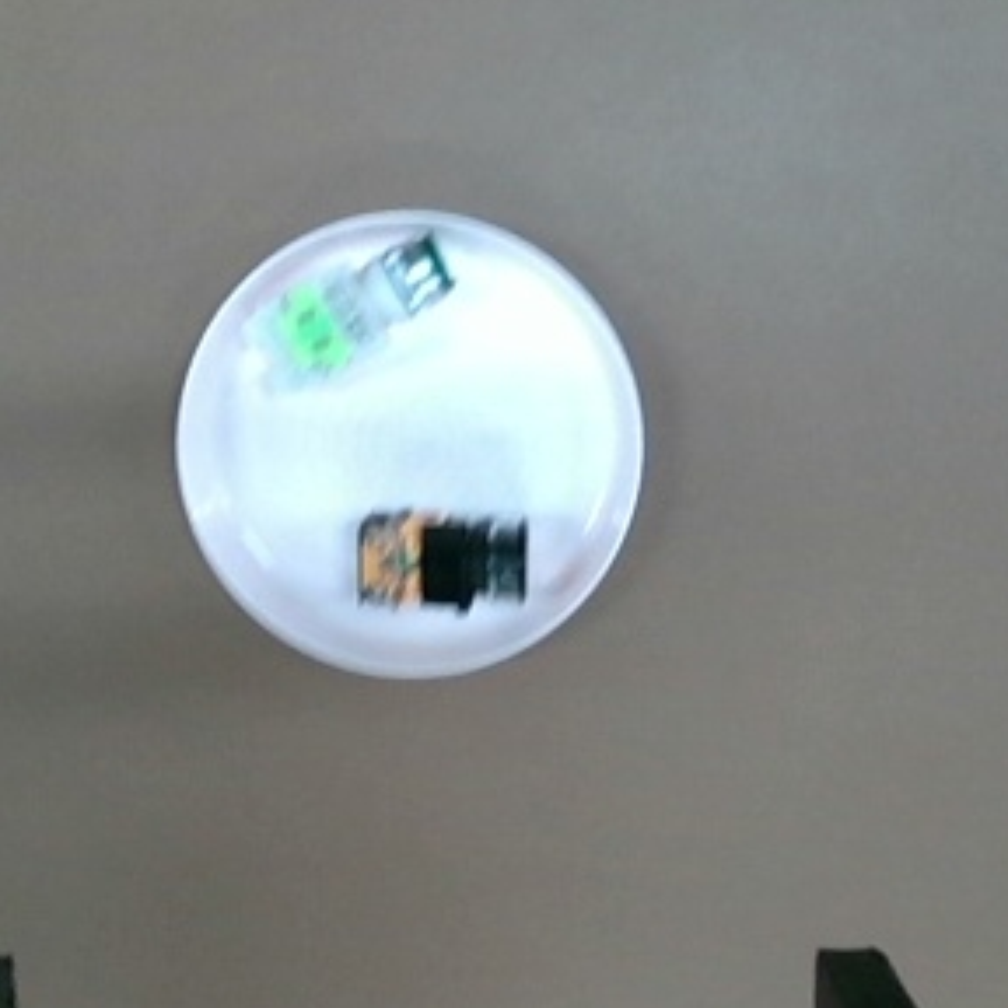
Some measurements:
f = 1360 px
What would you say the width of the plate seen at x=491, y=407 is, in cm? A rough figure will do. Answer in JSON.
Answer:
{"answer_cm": 18}
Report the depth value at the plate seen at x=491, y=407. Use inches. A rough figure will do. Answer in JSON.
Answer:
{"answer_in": 22}
